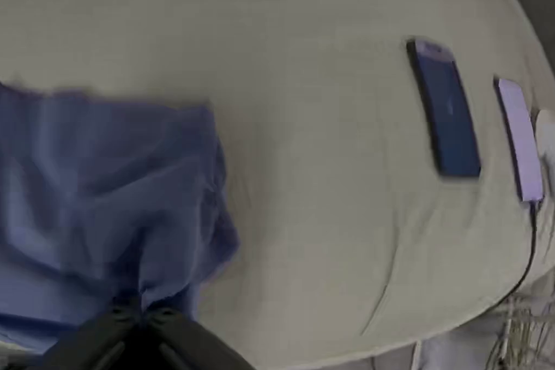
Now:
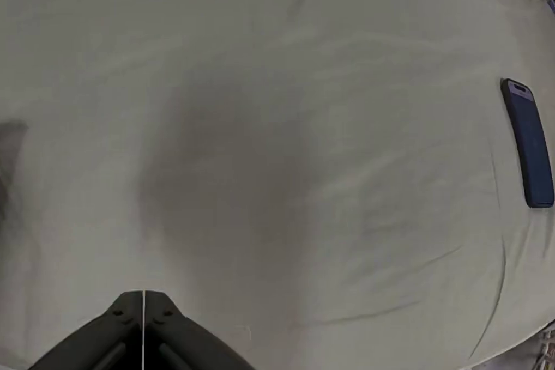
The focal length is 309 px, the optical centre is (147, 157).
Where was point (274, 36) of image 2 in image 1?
[112, 4]
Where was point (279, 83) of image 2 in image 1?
[106, 48]
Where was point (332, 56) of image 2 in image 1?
[170, 18]
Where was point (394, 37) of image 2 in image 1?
out of view
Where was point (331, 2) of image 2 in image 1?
out of view
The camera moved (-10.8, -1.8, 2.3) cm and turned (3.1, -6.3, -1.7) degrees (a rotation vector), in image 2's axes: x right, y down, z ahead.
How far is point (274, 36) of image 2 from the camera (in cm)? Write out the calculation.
Match in image 1: (112, 4)
Lens distortion: too large to triangulate
Estimated depth ~ 23.8 cm
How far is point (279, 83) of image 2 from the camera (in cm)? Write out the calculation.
Match in image 1: (106, 48)
Lens distortion: too large to triangulate
Estimated depth ~ 22.4 cm
